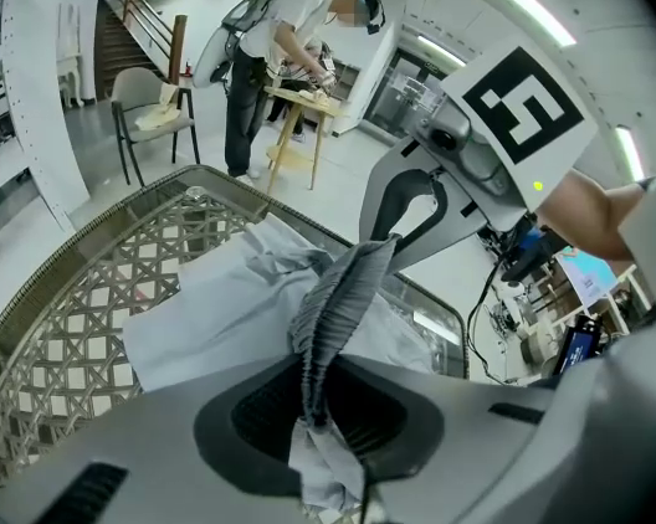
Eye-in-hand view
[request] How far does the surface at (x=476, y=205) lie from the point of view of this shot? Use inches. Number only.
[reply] 4.5
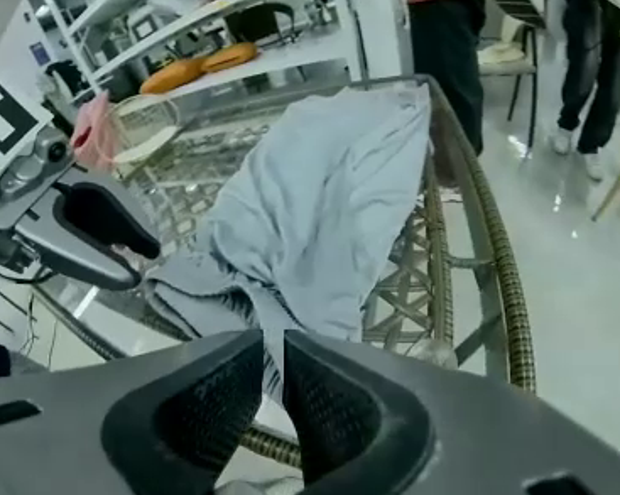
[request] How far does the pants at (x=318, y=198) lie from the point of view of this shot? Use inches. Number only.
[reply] 9.4
